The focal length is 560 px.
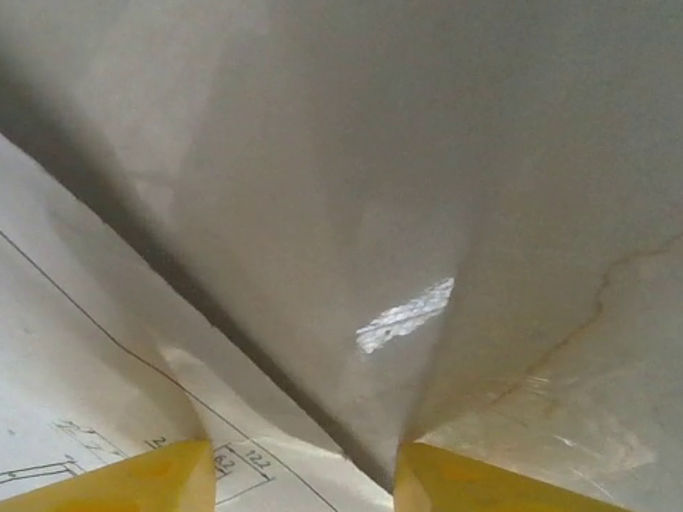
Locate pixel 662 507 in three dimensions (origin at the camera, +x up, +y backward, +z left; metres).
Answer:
(-0.039, -0.088, -0.049)

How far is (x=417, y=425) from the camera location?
8.4cm

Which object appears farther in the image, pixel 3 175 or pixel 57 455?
pixel 57 455

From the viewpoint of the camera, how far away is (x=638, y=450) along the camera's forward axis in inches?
3.16

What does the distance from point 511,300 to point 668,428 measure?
0.104 ft

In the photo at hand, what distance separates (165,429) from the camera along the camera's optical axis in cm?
9.5

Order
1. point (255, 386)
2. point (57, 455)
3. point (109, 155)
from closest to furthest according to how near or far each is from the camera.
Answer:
point (109, 155) → point (255, 386) → point (57, 455)

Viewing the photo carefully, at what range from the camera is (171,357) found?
0.271 feet

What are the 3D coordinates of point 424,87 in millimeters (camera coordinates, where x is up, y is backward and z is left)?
(15, -50, -7)

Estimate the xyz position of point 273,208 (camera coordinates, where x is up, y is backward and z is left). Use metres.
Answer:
(0.005, -0.062, 0.008)

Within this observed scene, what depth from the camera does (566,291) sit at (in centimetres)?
6.3

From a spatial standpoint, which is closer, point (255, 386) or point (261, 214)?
point (261, 214)

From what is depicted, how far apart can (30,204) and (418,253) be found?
49mm

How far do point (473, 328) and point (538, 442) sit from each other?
0.082ft

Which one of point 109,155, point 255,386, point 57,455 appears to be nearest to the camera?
point 109,155

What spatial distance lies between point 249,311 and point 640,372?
5.0 centimetres

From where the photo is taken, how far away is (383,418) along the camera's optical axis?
8.4 cm

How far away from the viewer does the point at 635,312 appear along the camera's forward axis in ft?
0.212

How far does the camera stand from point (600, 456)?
8.2 centimetres

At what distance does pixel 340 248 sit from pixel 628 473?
0.058 metres

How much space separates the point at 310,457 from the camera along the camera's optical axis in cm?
9.4

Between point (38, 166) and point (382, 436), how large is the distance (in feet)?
0.206
